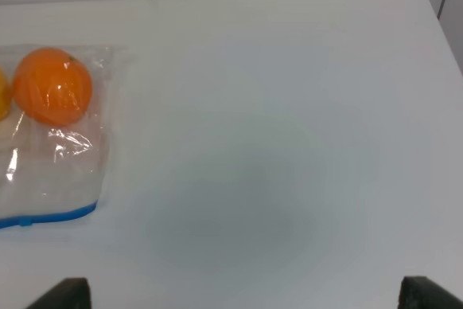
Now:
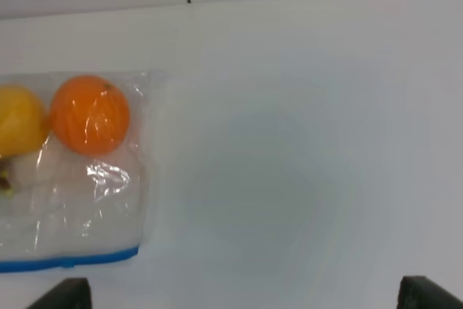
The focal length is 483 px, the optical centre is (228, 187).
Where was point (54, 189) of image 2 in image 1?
[15, 152]
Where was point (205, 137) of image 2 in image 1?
[164, 111]
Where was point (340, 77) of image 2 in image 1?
[291, 61]
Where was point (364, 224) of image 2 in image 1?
[311, 185]
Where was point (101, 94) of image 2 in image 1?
[64, 65]
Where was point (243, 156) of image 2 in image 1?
[199, 127]
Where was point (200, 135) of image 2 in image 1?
[159, 109]
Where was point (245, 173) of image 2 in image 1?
[201, 142]
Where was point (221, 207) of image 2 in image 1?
[178, 171]
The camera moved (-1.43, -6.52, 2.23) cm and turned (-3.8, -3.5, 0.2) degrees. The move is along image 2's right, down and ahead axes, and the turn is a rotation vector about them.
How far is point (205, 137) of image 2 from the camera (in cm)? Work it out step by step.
Same point in image 1: (164, 111)
Lens distortion: small
Corrected for the turn = (164, 111) rotated by (3.8, 3.5, -0.2) degrees = (193, 79)
Shift in y = 79 − 137 = -58 px
Pixels from centre = 79 − 187 = -108 px
Depth = (focal length × move down − pixels from centre × move ahead) / shift = (483 × (-6.52) − (-108) × 2.23) / (-58) = (-3149.16 − (-240.84)) / (-58) = -2908.32 / (-58) = 50.1 cm
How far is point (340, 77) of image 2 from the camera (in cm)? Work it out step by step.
Same point in image 1: (291, 61)
Lens distortion: small
Corrected for the turn = (291, 61) rotated by (3.8, 3.5, -0.2) degrees = (322, 24)
Shift in y = 24 − 77 = -53 px
Pixels from centre = 24 − 187 = -163 px
Depth = (focal length × move down − pixels from centre × move ahead) / shift = (483 × (-6.52) − (-163) × 2.23) / (-53) = (-3149.16 − (-363.49)) / (-53) = -2785.67 / (-53) = 52.6 cm
